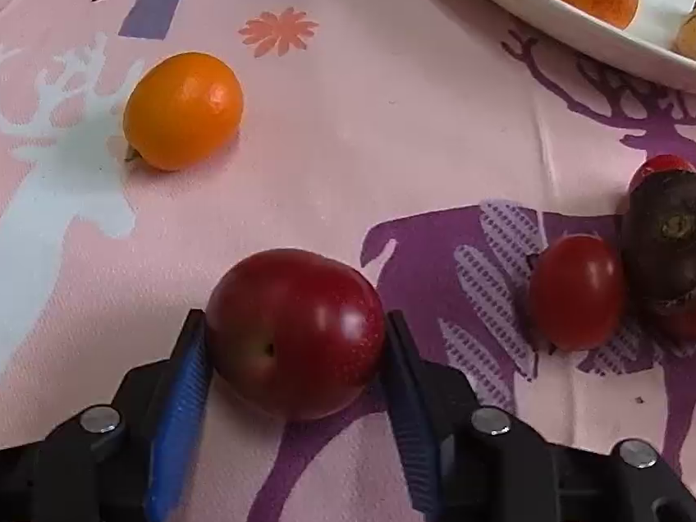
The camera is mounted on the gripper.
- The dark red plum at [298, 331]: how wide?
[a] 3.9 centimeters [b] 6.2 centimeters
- a
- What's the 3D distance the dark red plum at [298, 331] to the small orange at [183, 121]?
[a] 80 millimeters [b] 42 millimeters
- a
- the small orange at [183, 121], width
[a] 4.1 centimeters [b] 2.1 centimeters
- a
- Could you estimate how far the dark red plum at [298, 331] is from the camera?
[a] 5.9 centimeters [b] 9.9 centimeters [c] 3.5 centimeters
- b
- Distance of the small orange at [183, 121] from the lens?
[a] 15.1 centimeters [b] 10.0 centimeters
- a
